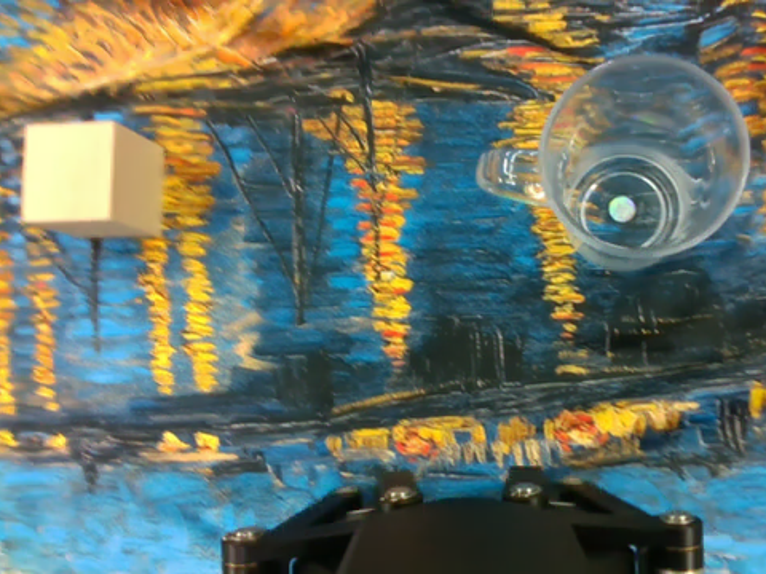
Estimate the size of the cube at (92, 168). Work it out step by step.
Physical size ≈ 7.6 cm
Endpoints: (92, 121), (92, 238)
Size in pixels = 238 − 121 = 117 px
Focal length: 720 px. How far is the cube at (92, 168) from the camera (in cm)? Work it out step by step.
Distance from the camera = focal length × physical size ÷ size in pixels = 720 × 7.6 ÷ 117 = 46.8 cm
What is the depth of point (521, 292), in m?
0.45
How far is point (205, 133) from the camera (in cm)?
49.2
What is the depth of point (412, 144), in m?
0.47
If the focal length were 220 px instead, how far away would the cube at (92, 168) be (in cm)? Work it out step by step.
Distance from the camera = focal length × physical size ÷ size in pixels = 220 × 7.6 ÷ 117 = 14.3 cm
